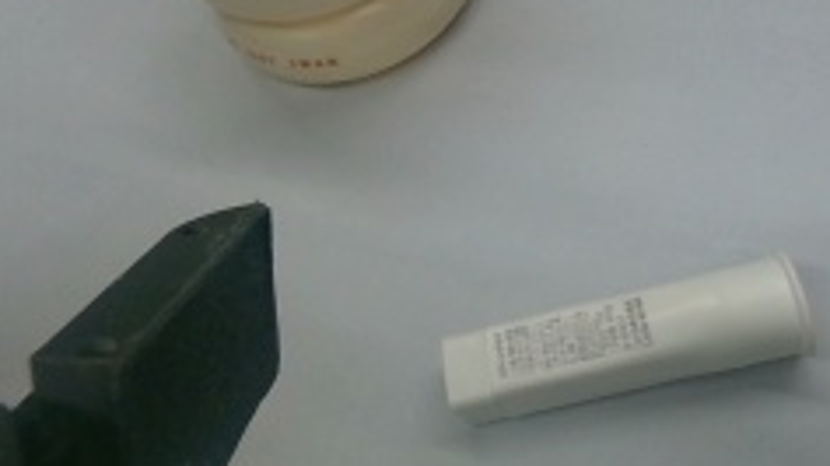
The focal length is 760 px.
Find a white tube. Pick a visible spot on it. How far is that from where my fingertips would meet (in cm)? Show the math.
Where the fingertips would meet: at (552, 242), depth ≈ 11.2 cm
White tube: at (723, 320), depth ≈ 17.7 cm
Forward = object depth − fingertip depth = 17.7 − 11.2 = 6.5 cm
Right of the fingertips ≈ 4.5 cm
Down from the fingertips ≈ 2.2 cm
Straight-line distance = √(forward² + right² + down²) = √(6.5² + 4.5² + 2.2²) = 8.2 cm
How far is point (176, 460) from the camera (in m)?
0.073
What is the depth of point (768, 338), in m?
0.176
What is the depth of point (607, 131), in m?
0.239
